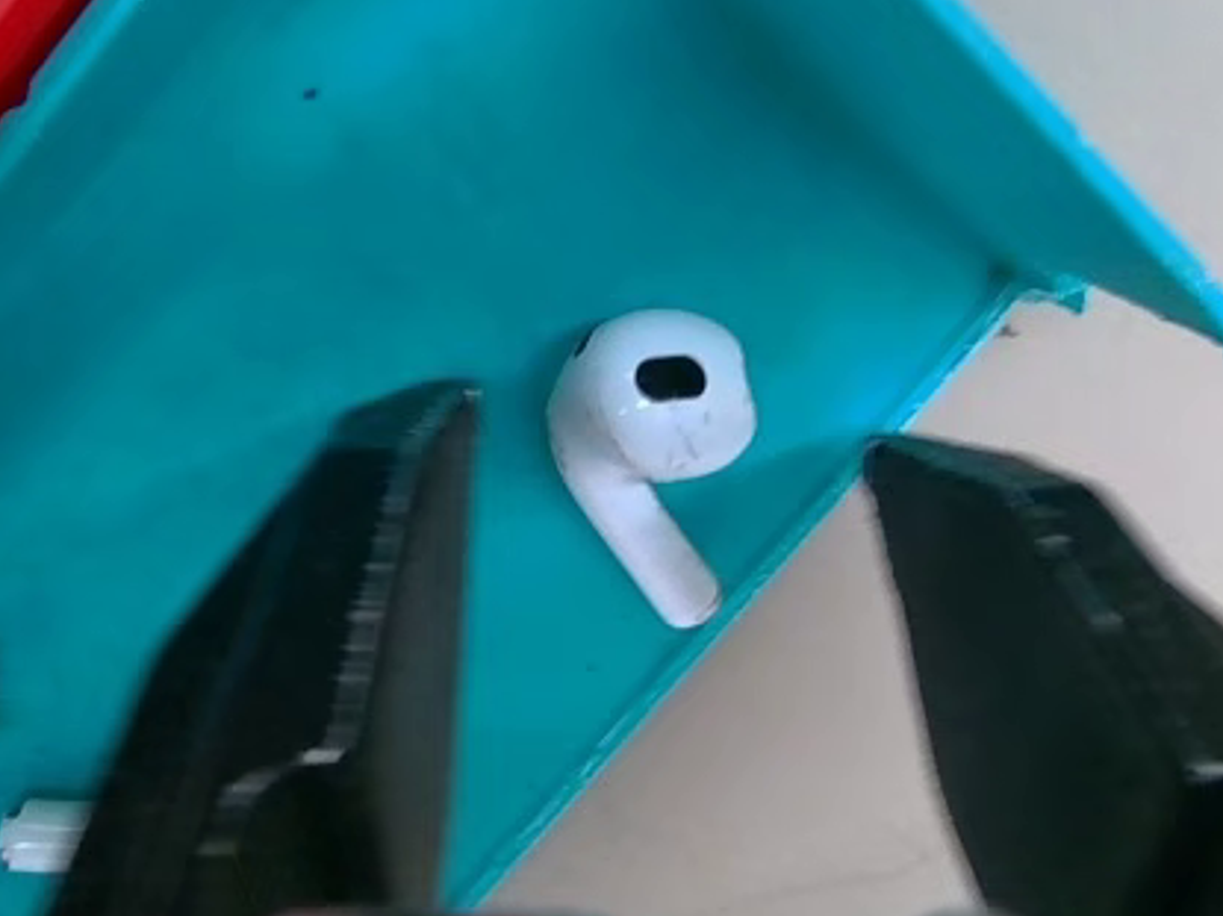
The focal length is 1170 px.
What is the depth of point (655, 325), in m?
0.11
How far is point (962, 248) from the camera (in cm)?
11.9
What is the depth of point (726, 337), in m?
0.11
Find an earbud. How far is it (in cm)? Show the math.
Location: (646, 410)
Edge pixels: (620, 563), (674, 309)
Apparent size = sqrt((674 - 620)^2 + (563 - 309)^2) = 260 px
True size: about 2.5 cm
Depth = focal length * true size / apparent size = 1170 * 2.5 / 260 = 11.2 cm
